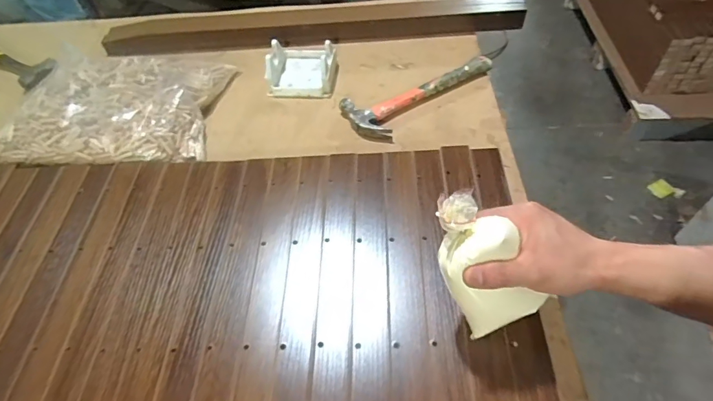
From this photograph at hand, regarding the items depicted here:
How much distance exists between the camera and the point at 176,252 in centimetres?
52.9

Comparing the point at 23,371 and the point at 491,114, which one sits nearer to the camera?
the point at 23,371

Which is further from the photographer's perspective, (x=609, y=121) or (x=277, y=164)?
(x=609, y=121)

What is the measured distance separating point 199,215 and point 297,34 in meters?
0.415

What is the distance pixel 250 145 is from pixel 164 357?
33.7 centimetres

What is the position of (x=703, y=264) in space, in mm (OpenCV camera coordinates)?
(267, 50, 332)

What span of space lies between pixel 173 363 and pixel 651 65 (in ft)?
6.095

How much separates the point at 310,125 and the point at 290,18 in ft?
0.836

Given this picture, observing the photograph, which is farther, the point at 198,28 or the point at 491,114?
the point at 198,28

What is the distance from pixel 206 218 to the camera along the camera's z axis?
21.97 inches

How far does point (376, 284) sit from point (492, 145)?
0.938ft

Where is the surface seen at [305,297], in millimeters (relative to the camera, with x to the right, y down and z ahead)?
(-58, 109, 485)

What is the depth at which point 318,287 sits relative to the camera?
49.1cm

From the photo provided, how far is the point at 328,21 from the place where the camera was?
0.779m

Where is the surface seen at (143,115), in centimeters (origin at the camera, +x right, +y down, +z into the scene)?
(-33.4, -13.4, 67.7)

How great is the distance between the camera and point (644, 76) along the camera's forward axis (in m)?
1.638

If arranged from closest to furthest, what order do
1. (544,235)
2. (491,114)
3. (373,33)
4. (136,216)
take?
(544,235), (136,216), (491,114), (373,33)

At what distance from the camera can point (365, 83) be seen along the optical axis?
0.735 meters

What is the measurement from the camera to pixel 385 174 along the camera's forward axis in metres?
0.581

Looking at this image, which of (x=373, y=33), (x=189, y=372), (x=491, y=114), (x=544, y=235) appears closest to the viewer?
(x=544, y=235)

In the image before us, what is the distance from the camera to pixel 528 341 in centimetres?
43.0

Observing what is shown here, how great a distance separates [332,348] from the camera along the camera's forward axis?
1.478 feet

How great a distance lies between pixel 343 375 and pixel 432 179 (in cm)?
27.2
